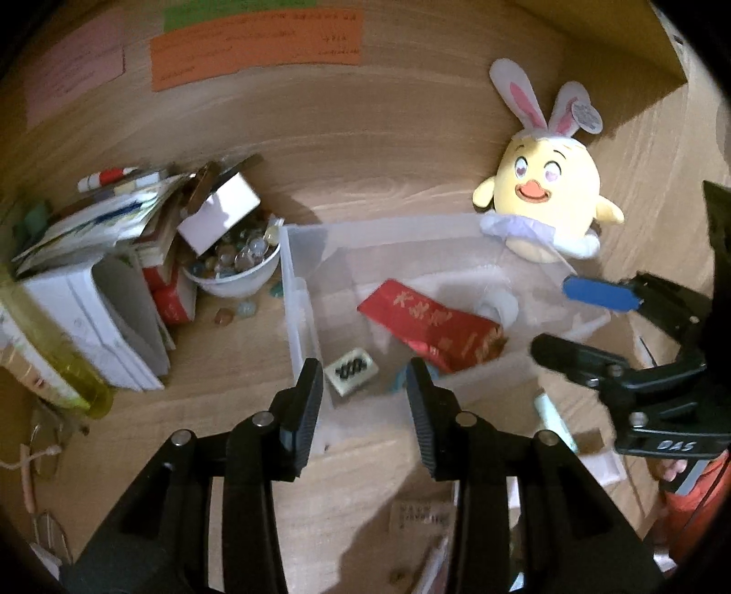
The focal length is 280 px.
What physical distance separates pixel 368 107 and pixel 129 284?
28.0cm

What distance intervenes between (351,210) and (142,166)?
0.836ft

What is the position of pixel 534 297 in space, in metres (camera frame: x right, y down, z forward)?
(0.187, 0.002, 0.271)

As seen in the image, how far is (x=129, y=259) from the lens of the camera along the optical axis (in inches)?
6.05

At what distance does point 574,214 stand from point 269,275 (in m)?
0.34

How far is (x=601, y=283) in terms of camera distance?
0.452ft

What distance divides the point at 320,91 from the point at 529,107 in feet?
0.87

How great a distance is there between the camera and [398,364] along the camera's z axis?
22.7 centimetres

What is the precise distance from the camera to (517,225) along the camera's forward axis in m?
0.28

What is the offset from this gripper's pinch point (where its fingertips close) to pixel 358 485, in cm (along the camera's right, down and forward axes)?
(-0.4, 9.3, 2.7)

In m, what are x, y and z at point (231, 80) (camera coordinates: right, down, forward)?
(-0.124, -0.201, 0.182)

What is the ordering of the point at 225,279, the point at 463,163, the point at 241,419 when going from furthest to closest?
the point at 463,163
the point at 225,279
the point at 241,419

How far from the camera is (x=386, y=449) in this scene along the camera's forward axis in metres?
0.18

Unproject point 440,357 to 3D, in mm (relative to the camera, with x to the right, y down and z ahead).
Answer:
(59, 48, 209)

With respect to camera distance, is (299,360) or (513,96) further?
(513,96)

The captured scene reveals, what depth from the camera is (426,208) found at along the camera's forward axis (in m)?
0.38

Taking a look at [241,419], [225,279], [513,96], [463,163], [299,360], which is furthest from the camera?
[463,163]

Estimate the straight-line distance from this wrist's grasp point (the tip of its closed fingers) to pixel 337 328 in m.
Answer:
0.12

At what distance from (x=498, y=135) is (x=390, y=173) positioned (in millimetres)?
178

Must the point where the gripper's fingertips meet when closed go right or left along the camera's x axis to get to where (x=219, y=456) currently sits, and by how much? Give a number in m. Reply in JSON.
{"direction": "left", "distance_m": 0.042}

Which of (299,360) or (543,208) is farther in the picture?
(543,208)

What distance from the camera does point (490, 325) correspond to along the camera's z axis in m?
0.22

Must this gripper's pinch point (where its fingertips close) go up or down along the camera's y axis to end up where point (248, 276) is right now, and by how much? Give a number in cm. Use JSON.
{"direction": "up", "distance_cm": 5.1}

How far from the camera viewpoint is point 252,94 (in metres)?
0.20

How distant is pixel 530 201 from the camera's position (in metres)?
0.28

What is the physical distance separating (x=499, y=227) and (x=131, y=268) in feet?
1.19

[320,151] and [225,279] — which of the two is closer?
[225,279]
